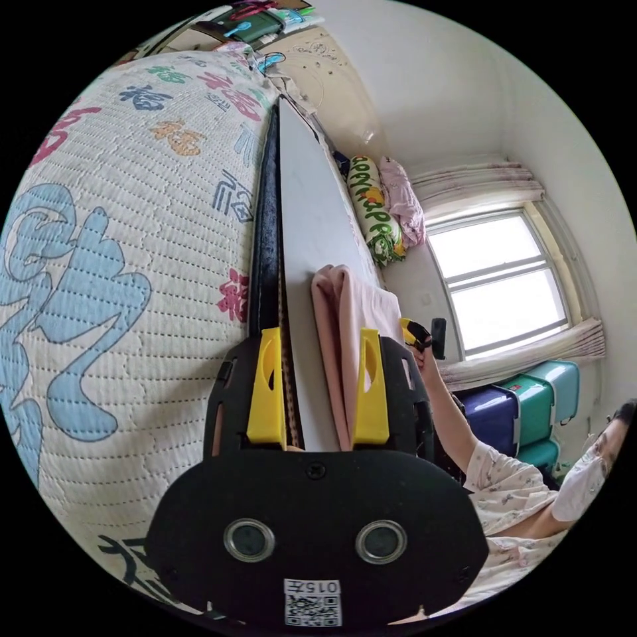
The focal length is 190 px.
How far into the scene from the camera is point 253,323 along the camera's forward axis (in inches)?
6.26

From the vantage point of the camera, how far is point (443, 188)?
1.619 meters

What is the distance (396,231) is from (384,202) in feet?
0.979

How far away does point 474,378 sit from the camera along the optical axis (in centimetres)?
127.7

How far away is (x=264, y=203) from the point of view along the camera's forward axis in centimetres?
22.3

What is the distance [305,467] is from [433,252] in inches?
91.16

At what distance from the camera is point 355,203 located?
59.00 inches

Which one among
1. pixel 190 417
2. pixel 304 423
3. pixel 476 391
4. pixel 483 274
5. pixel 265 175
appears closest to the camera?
pixel 190 417

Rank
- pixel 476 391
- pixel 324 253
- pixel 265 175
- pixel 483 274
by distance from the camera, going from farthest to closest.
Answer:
pixel 483 274
pixel 476 391
pixel 324 253
pixel 265 175

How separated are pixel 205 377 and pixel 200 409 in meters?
0.021

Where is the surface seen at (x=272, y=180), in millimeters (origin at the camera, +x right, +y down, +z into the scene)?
(-84, -249, 256)

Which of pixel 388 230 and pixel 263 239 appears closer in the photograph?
pixel 263 239

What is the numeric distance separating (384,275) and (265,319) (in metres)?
2.078

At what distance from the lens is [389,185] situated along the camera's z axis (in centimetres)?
141.2

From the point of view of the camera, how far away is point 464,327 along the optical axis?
1.770 meters

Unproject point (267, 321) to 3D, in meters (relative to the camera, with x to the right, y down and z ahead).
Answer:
(-0.051, -0.004, 0.173)

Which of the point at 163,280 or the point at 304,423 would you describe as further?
the point at 304,423

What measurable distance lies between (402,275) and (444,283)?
48.0 centimetres

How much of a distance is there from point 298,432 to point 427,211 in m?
2.487

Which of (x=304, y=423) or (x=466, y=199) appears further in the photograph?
(x=466, y=199)

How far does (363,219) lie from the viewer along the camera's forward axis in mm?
1443

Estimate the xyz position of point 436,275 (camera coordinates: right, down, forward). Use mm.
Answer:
(1231, -536, 1725)

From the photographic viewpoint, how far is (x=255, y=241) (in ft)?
0.608
